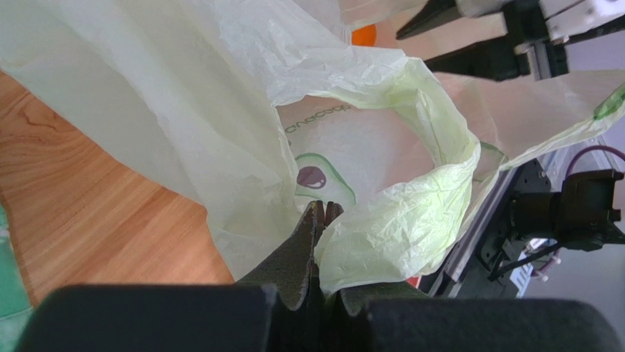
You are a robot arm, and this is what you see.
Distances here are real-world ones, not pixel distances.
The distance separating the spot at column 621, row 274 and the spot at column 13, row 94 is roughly 37 in.
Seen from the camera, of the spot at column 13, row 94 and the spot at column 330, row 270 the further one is the spot at column 13, row 94.
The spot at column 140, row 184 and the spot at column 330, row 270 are 11 in apart.
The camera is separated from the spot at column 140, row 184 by 13 in.
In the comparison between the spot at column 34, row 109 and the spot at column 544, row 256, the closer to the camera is the spot at column 34, row 109.
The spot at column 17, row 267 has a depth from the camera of 10 in.
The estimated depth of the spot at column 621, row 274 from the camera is 29 in.
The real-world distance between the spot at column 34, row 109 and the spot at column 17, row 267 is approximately 4 in.
